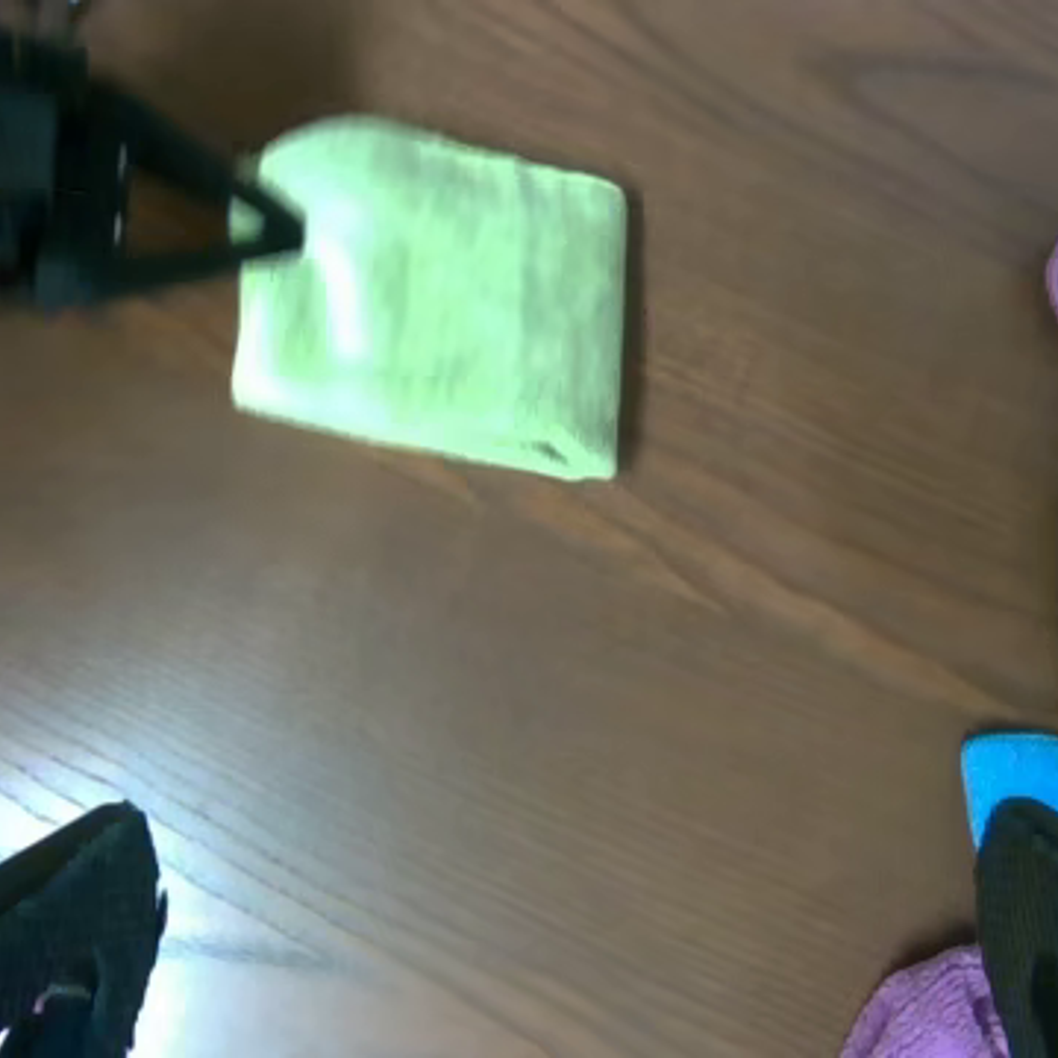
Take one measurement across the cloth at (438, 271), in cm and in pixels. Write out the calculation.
Physical size ~ 12.6 cm
Opposite edges: (405, 445), (463, 145)
Size in pixels = sqrt((463 - 405)**2 + (445 - 145)**2) = 306 px
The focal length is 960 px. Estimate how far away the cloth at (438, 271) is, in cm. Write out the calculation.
Depth = focal length * physical size / size in pixels = 960 * 12.6 / 306 = 39.5 cm
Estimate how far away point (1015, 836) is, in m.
0.086
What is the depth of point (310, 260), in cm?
35.9
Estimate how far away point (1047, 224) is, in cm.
41.9
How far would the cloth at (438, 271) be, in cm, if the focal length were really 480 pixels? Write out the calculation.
Depth = focal length * physical size / size in pixels = 480 * 12.6 / 306 = 19.8 cm
